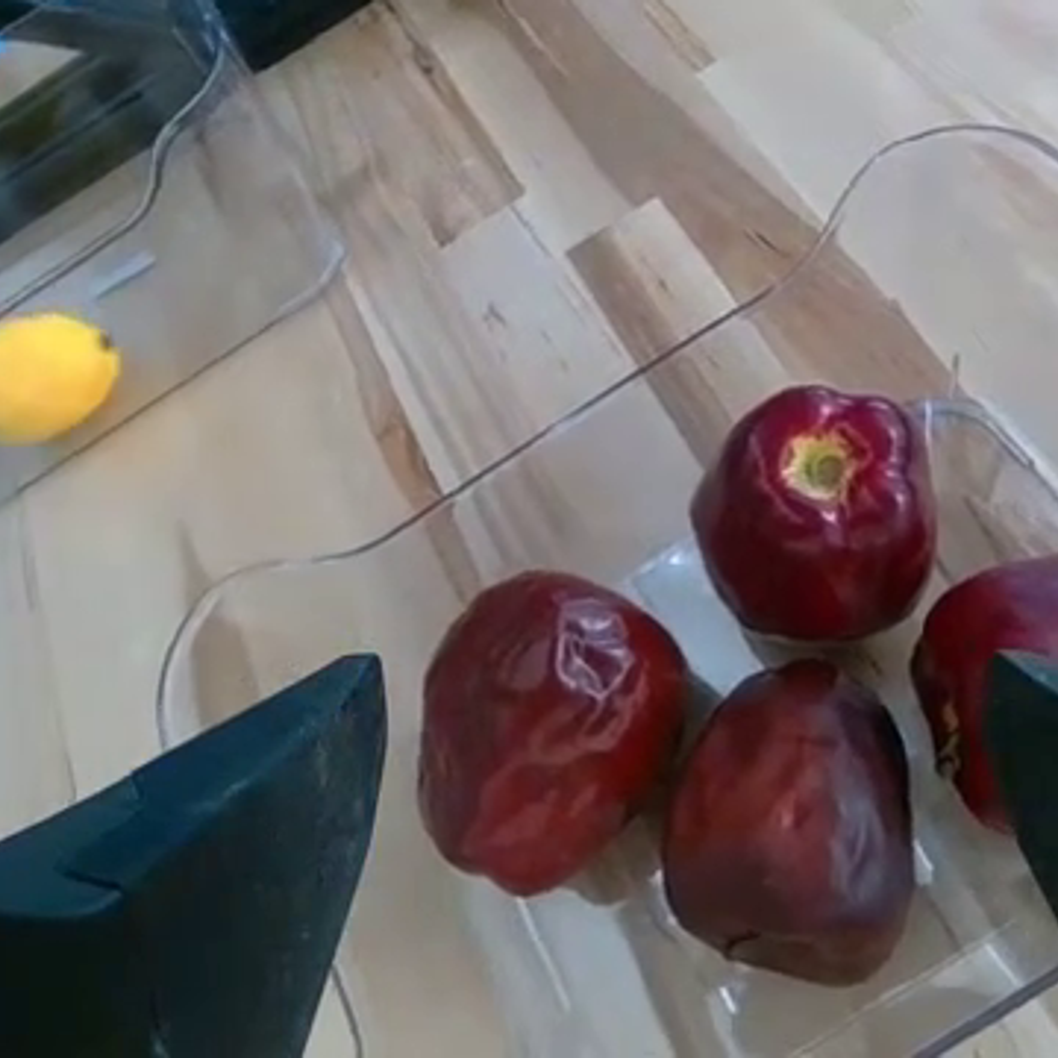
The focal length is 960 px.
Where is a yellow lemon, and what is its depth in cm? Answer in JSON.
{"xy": [36, 371], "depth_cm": 40.1}
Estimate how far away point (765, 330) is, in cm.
35.1
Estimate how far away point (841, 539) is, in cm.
23.0
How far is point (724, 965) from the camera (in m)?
0.273
